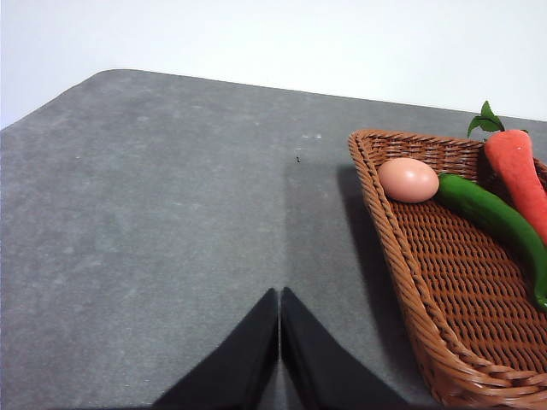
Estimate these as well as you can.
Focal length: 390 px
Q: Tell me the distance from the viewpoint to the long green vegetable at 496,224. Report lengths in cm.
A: 34.0 centimetres
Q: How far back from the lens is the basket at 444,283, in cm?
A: 29.7 centimetres
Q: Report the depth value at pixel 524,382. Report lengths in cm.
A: 17.0 centimetres
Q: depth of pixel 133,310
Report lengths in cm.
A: 25.6 centimetres
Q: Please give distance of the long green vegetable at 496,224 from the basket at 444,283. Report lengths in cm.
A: 8.8 centimetres
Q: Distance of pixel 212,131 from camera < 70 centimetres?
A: yep
